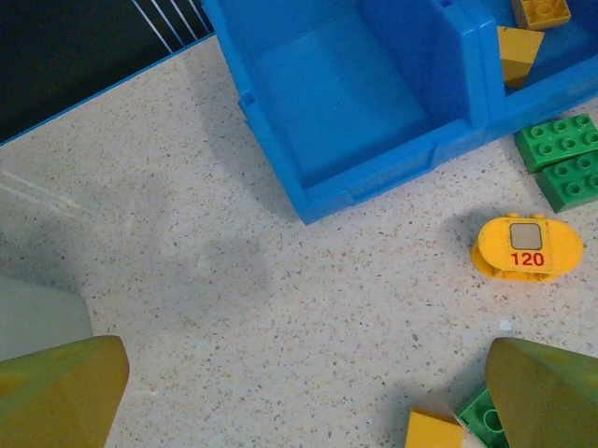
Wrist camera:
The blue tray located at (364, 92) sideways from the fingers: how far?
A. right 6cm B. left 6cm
A
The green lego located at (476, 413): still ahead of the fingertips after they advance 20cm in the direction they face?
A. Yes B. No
B
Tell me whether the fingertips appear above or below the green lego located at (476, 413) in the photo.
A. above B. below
A
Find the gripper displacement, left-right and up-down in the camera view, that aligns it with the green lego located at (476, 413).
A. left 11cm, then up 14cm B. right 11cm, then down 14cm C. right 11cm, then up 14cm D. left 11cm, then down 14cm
B
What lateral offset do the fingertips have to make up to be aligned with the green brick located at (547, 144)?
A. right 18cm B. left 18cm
A
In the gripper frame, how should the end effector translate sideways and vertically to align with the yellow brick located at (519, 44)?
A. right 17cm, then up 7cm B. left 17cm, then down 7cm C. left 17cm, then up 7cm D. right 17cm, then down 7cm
A
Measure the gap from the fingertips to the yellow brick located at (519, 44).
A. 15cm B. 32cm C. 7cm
B
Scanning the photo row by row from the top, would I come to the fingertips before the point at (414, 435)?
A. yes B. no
A
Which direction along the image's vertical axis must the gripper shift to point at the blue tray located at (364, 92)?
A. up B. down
A
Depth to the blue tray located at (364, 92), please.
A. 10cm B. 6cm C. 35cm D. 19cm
C
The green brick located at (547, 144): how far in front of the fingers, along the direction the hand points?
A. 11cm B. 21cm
B
